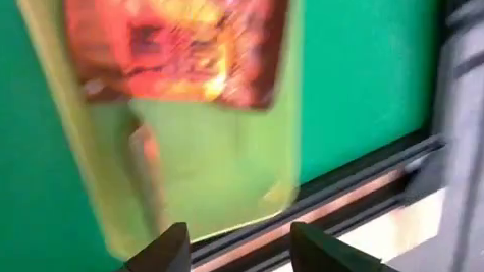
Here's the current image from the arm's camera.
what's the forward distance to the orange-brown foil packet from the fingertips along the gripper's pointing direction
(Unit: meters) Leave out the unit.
0.107
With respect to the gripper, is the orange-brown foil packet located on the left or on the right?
left
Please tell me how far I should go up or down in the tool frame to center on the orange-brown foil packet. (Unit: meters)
0.061 up
